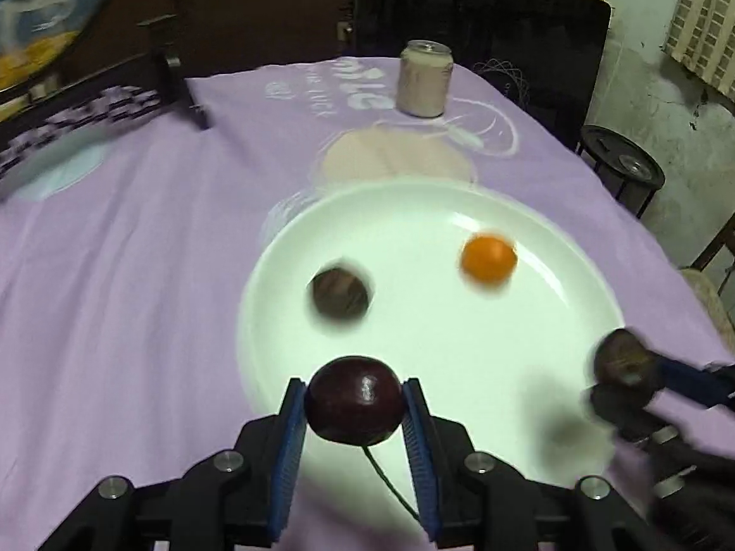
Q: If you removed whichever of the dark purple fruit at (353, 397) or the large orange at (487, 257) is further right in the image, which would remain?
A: The dark purple fruit
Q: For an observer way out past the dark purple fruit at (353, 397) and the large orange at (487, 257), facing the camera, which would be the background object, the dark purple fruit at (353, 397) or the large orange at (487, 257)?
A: The dark purple fruit
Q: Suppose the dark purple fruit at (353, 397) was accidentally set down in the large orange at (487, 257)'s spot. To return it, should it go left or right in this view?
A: Left
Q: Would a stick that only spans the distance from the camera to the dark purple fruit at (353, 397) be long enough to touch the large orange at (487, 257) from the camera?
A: No
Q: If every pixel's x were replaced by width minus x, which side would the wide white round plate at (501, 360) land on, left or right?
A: Left
